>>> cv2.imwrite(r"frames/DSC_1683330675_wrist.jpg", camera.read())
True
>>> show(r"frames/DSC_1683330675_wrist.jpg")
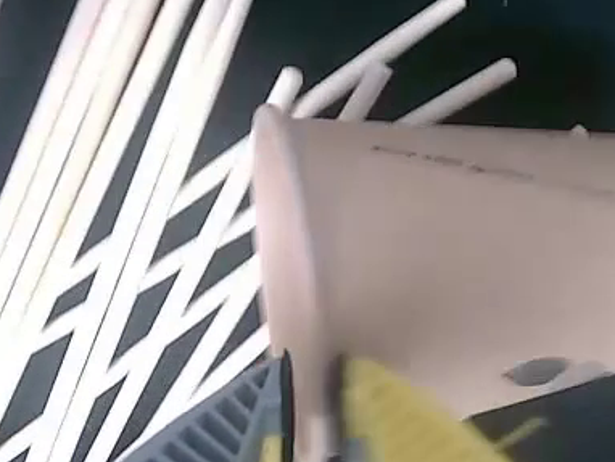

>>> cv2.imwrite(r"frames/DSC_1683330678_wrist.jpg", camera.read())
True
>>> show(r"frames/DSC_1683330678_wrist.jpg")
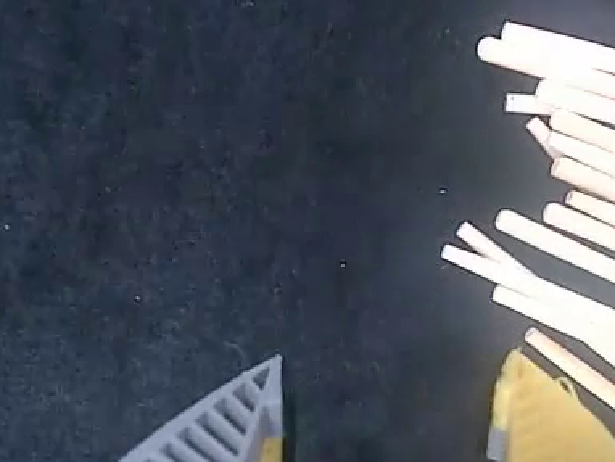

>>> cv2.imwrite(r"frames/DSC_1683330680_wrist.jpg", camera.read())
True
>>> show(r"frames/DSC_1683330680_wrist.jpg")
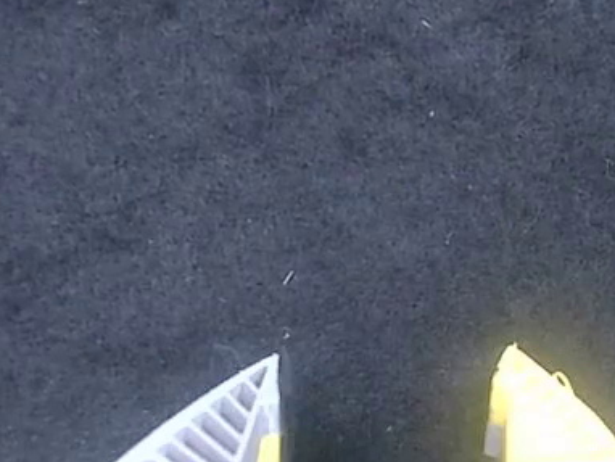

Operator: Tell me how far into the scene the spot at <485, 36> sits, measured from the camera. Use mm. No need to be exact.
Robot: Approximately 165 millimetres
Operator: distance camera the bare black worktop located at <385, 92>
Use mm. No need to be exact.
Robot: Approximately 158 millimetres
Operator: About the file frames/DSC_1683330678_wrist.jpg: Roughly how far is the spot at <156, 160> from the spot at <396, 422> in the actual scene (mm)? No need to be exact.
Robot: Approximately 100 millimetres
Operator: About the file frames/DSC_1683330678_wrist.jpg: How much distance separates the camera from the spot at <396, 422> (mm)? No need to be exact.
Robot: Approximately 208 millimetres
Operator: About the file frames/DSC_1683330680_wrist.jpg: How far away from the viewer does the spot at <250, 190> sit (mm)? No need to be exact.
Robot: Approximately 148 millimetres
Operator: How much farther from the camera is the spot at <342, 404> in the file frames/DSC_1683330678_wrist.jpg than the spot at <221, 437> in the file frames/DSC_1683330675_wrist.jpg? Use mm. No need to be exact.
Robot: 100 millimetres
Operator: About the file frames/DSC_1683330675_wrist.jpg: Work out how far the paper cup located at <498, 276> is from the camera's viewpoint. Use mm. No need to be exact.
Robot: Approximately 145 millimetres
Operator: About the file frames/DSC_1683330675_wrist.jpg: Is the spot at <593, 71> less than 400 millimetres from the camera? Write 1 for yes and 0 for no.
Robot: 1
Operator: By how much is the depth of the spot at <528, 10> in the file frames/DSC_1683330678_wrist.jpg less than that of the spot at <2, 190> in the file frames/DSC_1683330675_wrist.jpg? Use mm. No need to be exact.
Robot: 31 millimetres
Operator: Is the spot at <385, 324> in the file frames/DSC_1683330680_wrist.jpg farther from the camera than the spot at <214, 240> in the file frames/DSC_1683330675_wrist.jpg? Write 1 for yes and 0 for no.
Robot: 0
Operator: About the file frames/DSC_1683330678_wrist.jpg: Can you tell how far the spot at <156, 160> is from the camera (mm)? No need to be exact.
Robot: Approximately 201 millimetres
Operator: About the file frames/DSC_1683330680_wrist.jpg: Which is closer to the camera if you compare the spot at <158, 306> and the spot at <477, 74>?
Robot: The spot at <158, 306>
